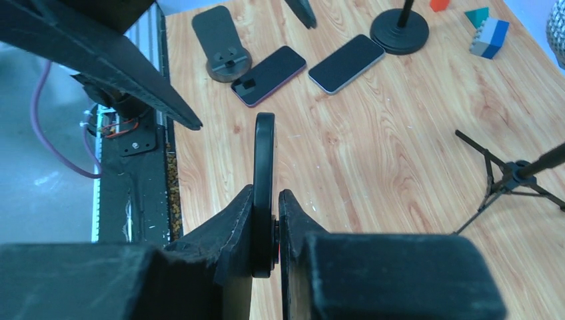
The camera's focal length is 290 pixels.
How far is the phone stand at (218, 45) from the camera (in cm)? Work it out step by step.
True span ≈ 7.4 cm
Edges: (204, 52), (238, 36)
Span in the image = √((238 − 204)² + (52 − 36)²) = 38 px
Depth = focal length × true span / span in the image = 290 × 7.4 / 38 = 56.5 cm
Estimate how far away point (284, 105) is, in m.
0.533
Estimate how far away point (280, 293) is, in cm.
40.7
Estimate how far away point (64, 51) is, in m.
0.127
